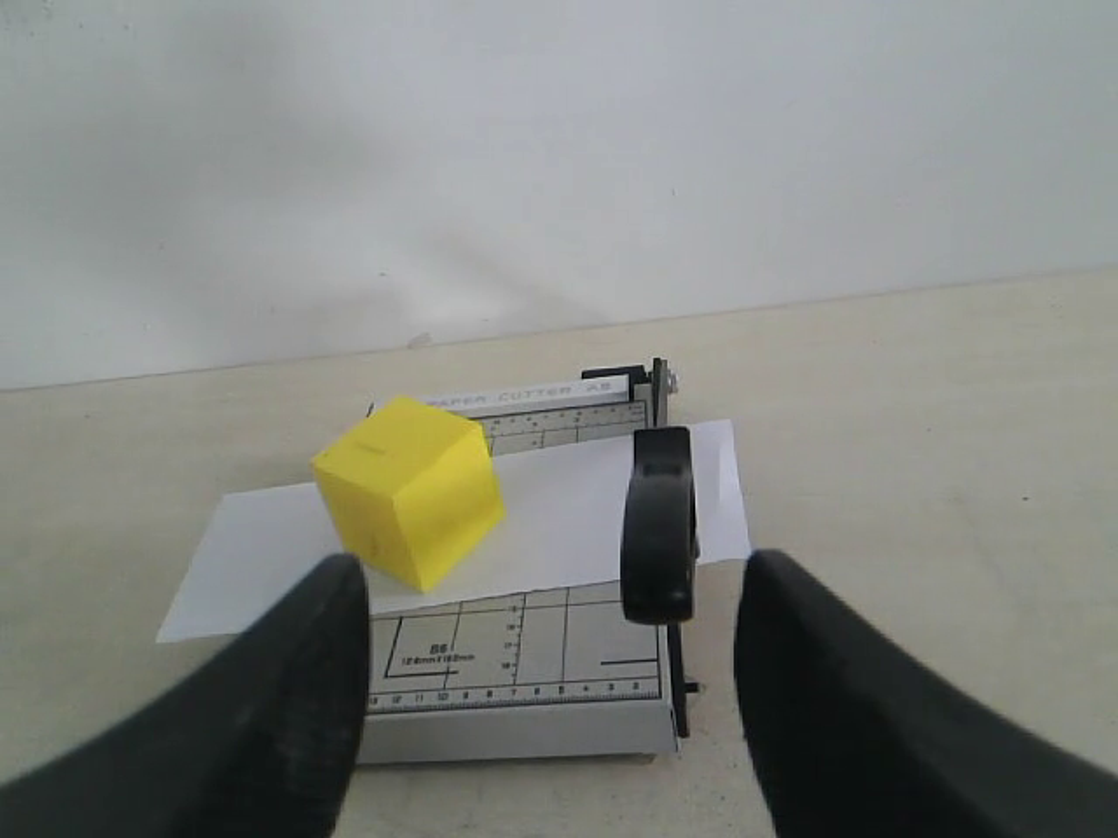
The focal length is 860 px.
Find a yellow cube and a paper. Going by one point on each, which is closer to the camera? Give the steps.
Yellow cube: pixel (409, 487), depth ≈ 38.3 cm
Paper: pixel (556, 540), depth ≈ 42.2 cm
Depths: 38.3 < 42.2
Answer: yellow cube
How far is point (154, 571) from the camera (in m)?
0.516
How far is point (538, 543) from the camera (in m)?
0.422
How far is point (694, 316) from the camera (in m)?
0.648
